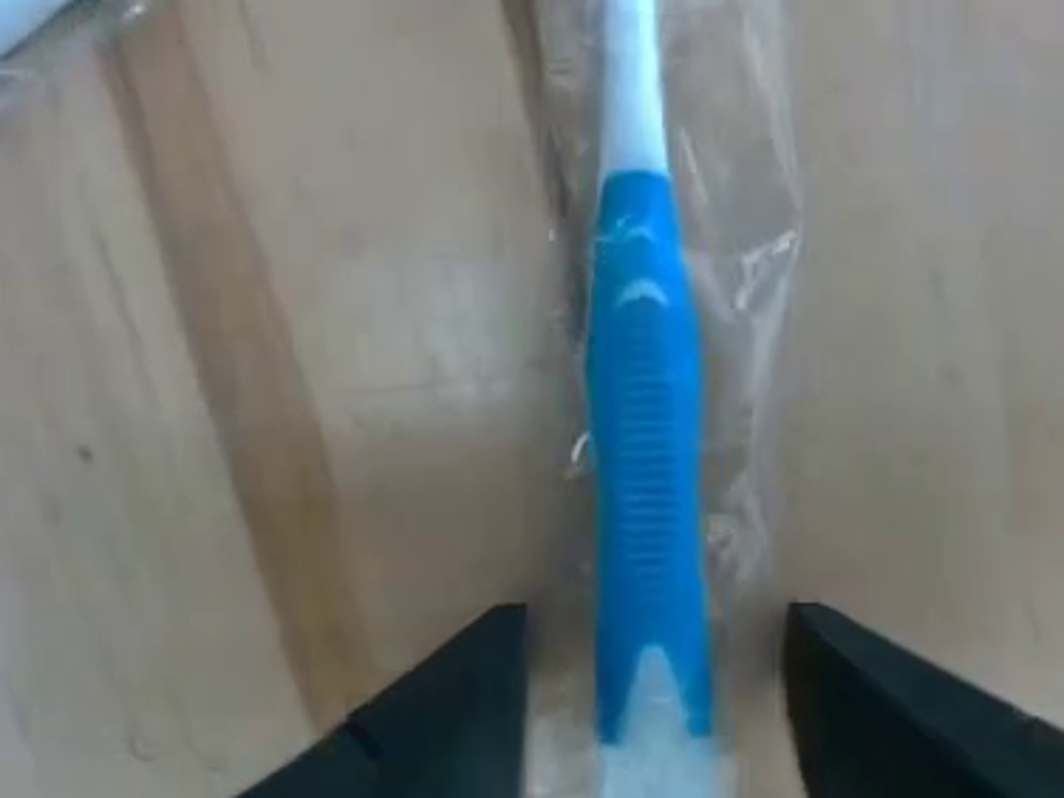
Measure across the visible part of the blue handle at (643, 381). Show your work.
Physical span ≈ 4.5 cm
Opposite edges: (638, 170), (651, 654)
Span in the image = √((651 - 638)² + (654 - 170)²) = 484 px
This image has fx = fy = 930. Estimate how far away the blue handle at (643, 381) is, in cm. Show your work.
Depth = focal length × physical span / span in the image = 930 × 4.5 / 484 = 8.6 cm
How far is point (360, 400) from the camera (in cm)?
9.7
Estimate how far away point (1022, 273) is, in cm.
9.2
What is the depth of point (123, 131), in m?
0.092
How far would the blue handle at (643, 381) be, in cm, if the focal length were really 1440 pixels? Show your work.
Depth = focal length × physical span / span in the image = 1440 × 4.5 / 484 = 13.4 cm
